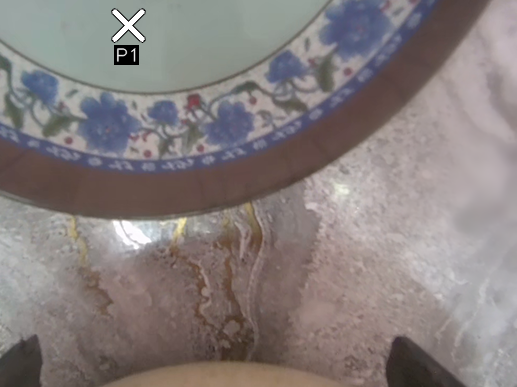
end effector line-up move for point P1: 18 mm to the left, then 76 mm up
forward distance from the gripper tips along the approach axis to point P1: 25 mm
